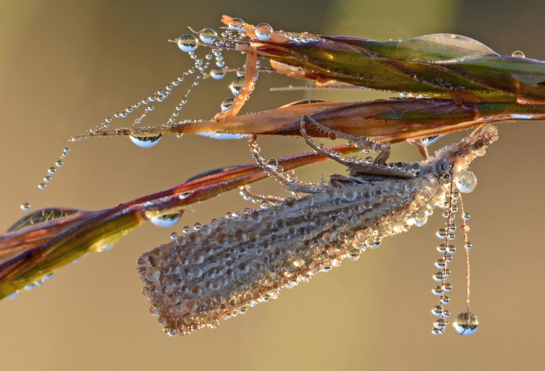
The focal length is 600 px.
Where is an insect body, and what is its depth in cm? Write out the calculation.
Position in the image: (295, 238)
Edge pixels: (151, 300), (494, 137)
Size in pixels = √((494 - 151)² + (300 - 137)²) = 380 px
Physical size ≈ 1.3 cm
Distance = focal length · physical size / size in pixels = 600 · 1.3 / 380 = 2.1 cm
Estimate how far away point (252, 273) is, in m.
0.02
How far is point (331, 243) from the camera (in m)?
0.02
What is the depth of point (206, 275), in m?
0.02
